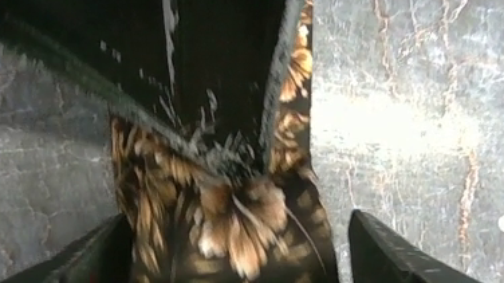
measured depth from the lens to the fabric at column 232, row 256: 5.2 inches
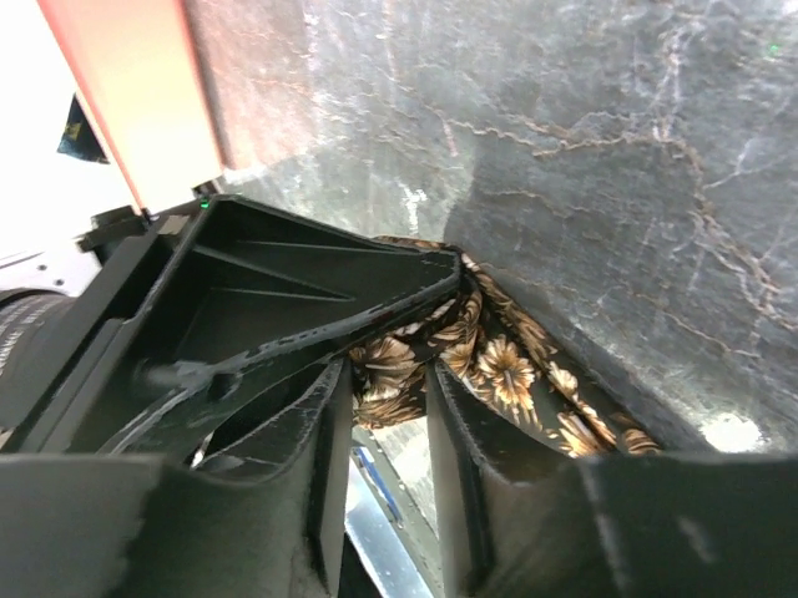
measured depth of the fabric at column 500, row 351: 6.0 inches
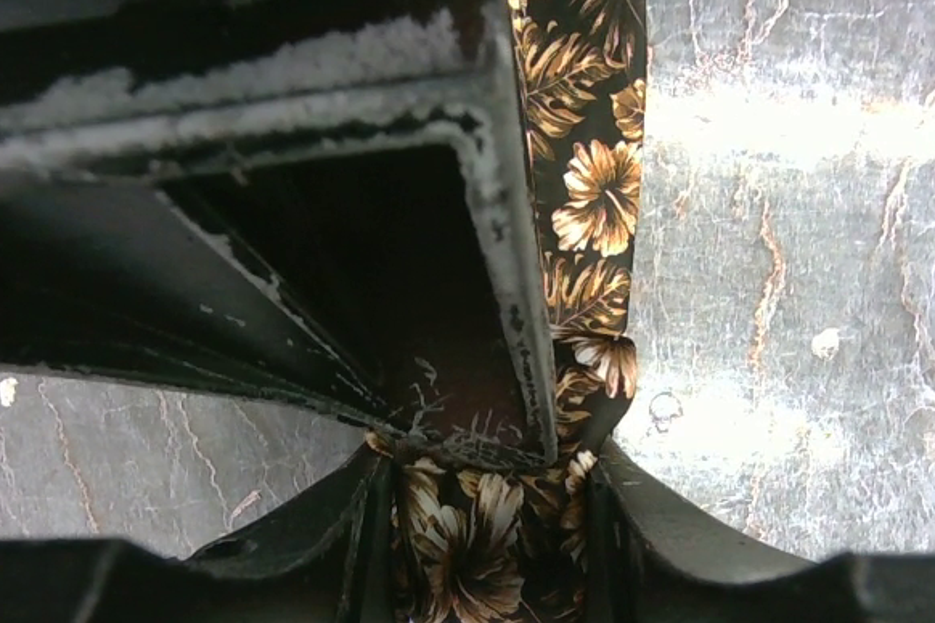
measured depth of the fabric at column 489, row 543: 4.8 inches
